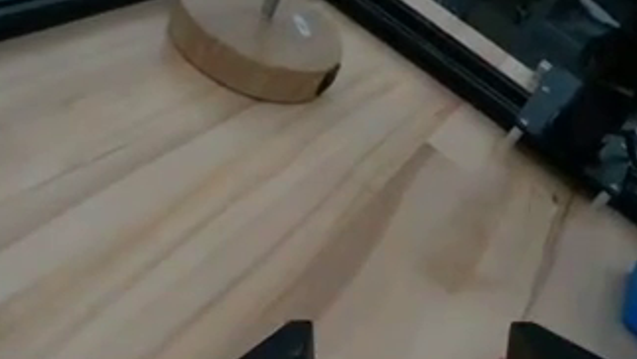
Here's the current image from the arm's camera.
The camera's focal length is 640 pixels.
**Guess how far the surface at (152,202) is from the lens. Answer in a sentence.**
The surface at (152,202) lies at roughly 38.6 cm from the camera.

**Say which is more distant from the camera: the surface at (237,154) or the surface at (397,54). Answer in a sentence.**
Between the surface at (237,154) and the surface at (397,54), the more distant from the lens is the surface at (397,54).

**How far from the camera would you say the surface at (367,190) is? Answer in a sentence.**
The camera is separated from the surface at (367,190) by 48.1 cm.

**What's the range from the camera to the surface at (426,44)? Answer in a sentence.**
The distance between the lens and the surface at (426,44) is 68.1 cm.

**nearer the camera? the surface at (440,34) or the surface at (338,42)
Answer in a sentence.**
Of the surface at (440,34) and the surface at (338,42), the camera is closer to the surface at (338,42).

